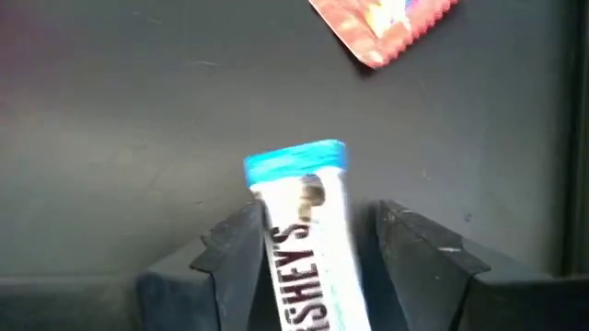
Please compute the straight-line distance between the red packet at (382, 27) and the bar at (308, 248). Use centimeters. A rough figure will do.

10cm

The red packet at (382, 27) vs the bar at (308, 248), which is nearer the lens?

Pretty sure it's the bar.

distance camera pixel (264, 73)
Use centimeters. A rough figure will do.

The camera is 13cm from pixel (264, 73).

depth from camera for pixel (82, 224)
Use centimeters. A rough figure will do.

It's 11cm away.

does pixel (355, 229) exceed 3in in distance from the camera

Yes.

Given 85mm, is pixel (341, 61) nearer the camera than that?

No.

